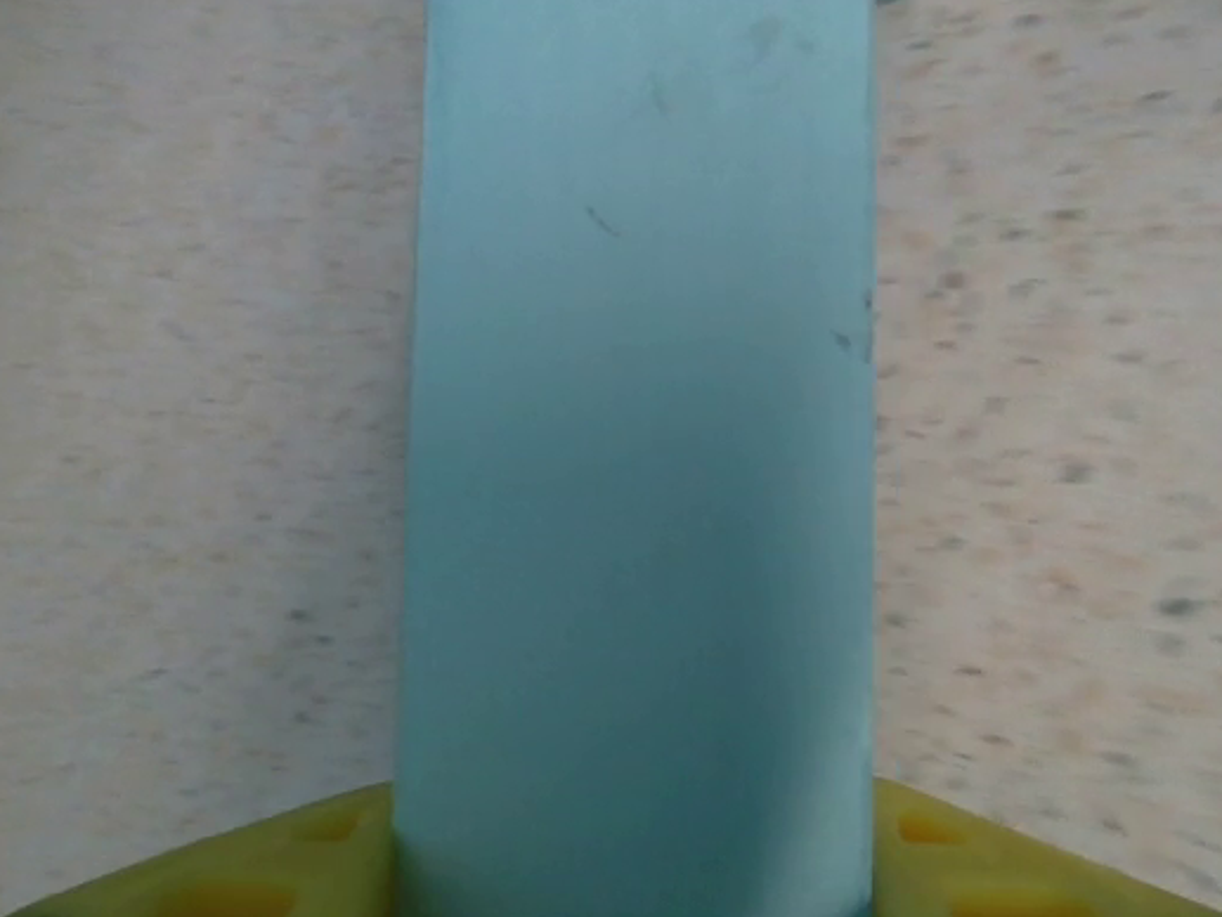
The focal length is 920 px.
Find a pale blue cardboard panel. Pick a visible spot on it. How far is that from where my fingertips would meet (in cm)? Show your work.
Where the fingertips would meet: pixel (624, 833), depth ~ 9.3 cm
Pale blue cardboard panel: pixel (637, 450), depth ~ 7.7 cm
Ahead = object depth - fingertip depth = 7.7 - 9.3 = -1.6 cm
Right of the fingertips ~ 0.1 cm
Down from the fingertips ~ -3.8 cm
Straight-line distance = sqrt(ahead**2 + right**2 + down**2) = sqrt((-1.6)**2 + 0.1**2 + (-3.8)**2) = 4.1 cm
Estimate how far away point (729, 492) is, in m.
0.07
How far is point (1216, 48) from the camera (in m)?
0.15
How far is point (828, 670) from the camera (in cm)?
7.3
